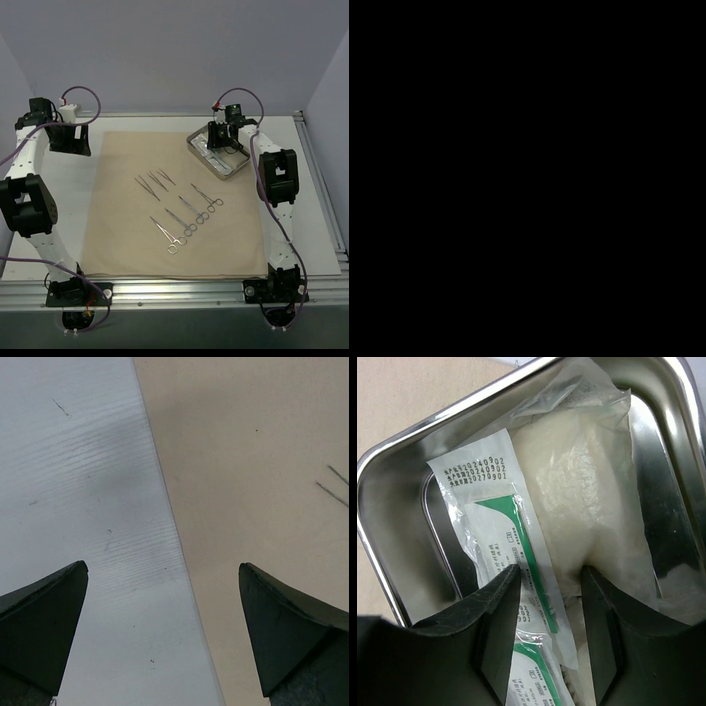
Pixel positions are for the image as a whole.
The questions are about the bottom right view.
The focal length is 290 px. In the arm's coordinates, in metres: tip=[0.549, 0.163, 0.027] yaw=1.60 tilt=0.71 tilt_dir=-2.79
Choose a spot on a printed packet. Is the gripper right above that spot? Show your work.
Printed packet: at (491, 517)
Going straight down, the gripper lands at: (545, 566)
Offset right in the picture ≈ -0.022 m
Offset up in the picture ≈ 0.027 m
Picture right, in the arm's axes = (cos(yaw), sin(yaw)) = (cos(1.60), sin(1.60)) = (-0.029, 1.000)
Picture up, in the arm's axes = (-sin(yaw), cos(yaw)) = (-1.000, -0.029)
Move = offset right × picture right + offset up × picture up = -0.022 × (-0.029, 1.000) + 0.027 × (-1.000, -0.029) = (-0.026, -0.023) m
Target = tip + move = (0.549, 0.163) + (-0.026, -0.023) = (0.523, 0.140) m
Length of the move = √((-0.026)² + (-0.023)²) = 0.035 m
Lined up (within 0.02 m)? 0.035 ≥ 0.02, so no
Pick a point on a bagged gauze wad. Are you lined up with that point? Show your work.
Bagged gauze wad: at (574, 488)
Going straight down, the gripper lands at: (545, 566)
Offset right in the picture ≈ 0.017 m
Offset up in the picture ≈ 0.042 m
Picture right, in the arm's axes = (cos(yaw), sin(yaw)) = (cos(1.60), sin(1.60)) = (-0.029, 1.000)
Picture up, in the arm's axes = (-sin(yaw), cos(yaw)) = (-1.000, -0.029)
Move = offset right × picture right + offset up × picture up = 0.017 × (-0.029, 1.000) + 0.042 × (-1.000, -0.029) = (-0.042, 0.016) m
Target = tip + move = (0.549, 0.163) + (-0.042, 0.016) = (0.507, 0.179) m
Length of the move = √((-0.042)² + 0.016²) = 0.045 m
Lined up (within 0.02 m)? 0.045 ≥ 0.02, so no
